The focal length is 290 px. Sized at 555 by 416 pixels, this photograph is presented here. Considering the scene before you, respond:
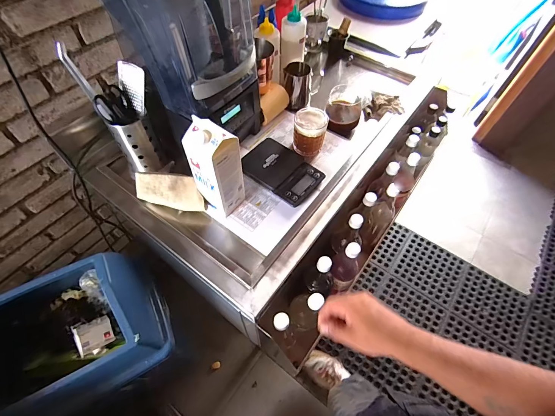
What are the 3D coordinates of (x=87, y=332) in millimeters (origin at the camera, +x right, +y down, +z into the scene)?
(-445, 292, 682)

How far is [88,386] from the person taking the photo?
63.2 centimetres

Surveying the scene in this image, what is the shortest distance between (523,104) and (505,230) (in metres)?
0.737

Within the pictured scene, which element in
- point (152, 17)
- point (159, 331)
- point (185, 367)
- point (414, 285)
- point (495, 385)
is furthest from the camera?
point (414, 285)

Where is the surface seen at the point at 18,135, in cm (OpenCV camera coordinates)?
(-55.8, -15.7, 63.0)

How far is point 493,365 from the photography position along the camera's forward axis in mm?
351

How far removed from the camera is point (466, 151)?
192.8 cm

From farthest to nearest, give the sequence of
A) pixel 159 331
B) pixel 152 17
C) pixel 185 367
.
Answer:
pixel 185 367 > pixel 159 331 > pixel 152 17

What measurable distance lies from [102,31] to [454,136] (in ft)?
7.031

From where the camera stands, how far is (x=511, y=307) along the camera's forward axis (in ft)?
4.331

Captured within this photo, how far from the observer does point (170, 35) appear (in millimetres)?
522

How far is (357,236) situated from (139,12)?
2.173ft

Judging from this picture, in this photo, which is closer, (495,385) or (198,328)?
(495,385)

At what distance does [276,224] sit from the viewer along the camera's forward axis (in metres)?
0.650

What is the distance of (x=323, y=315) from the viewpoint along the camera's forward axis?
486 millimetres

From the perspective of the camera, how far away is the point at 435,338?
15.70 inches

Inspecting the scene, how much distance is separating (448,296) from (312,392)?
0.753 metres

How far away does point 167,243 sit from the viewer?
2.141 ft

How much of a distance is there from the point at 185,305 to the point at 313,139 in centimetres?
89.8

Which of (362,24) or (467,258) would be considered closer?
(362,24)

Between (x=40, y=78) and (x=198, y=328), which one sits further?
(x=198, y=328)

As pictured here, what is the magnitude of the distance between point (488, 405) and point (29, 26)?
94.3 centimetres

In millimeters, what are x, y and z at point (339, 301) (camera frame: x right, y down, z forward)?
(100, 151, 471)
